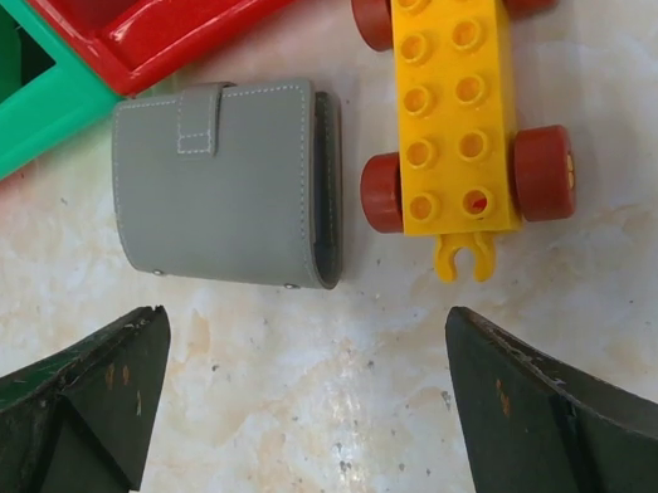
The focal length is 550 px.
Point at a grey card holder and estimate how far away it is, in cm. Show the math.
Pixel: (224, 182)
Edges: (227, 83), (227, 281)
Apparent size = 281 - 83 = 198 px
Real size ≈ 7.7 cm
Depth = focal length · real size / apparent size = 550 · 7.7 / 198 = 21.4 cm
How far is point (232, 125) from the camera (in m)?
0.205
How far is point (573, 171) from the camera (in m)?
0.152
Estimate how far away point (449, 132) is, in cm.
15.7
